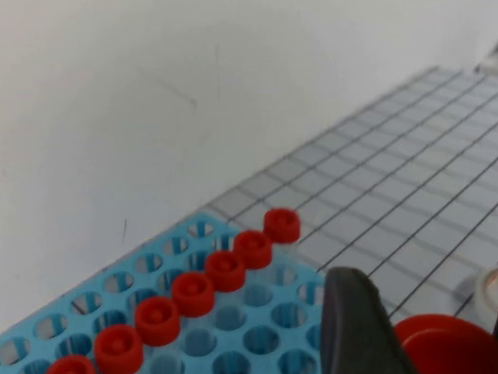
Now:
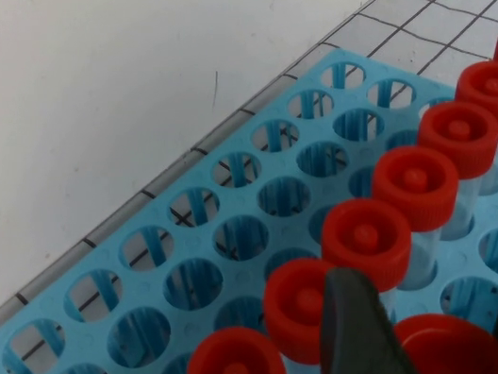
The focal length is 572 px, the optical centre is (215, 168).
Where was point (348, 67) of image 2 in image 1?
[206, 224]
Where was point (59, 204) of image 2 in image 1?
[1, 298]
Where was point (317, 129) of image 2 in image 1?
[173, 261]
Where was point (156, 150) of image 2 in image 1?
[74, 268]
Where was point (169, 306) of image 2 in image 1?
[56, 358]
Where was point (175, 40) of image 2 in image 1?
[96, 197]
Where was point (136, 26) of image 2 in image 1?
[69, 188]
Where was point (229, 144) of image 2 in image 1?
[118, 266]
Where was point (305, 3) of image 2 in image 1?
[193, 178]
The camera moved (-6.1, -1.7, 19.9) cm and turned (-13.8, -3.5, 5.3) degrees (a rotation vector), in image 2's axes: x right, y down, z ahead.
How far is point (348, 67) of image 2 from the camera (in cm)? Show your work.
Match in image 1: (206, 224)
Lens distortion: small
With the camera's turn undone = (206, 224) rotated by (13.8, 3.5, -5.3) degrees = (240, 85)
Shift in x = 240 - 348 = -108 px
Pixels from centre = 240 - 215 = 25 px
Depth = (focal length · move right - pixels from centre · move ahead) / shift = (572 · (-6.1) - 25 · 19.9) / (-108) = (-3489.2 - 497.5) / (-108) = -3986.7 / (-108) = 36.9 cm
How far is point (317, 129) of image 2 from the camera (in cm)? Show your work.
Match in image 1: (173, 261)
Lens distortion: small
With the camera's turn undone = (173, 261) rotated by (13.8, 3.5, -5.3) degrees = (211, 124)
Shift in x = 211 - 317 = -106 px
Pixels from centre = 211 - 215 = -4 px
Depth = (focal length · move right - pixels from centre · move ahead) / shift = (572 · (-6.1) - (-4) · 19.9) / (-106) = (-3489.2 - (-79.6)) / (-106) = -3409.6 / (-106) = 32.2 cm
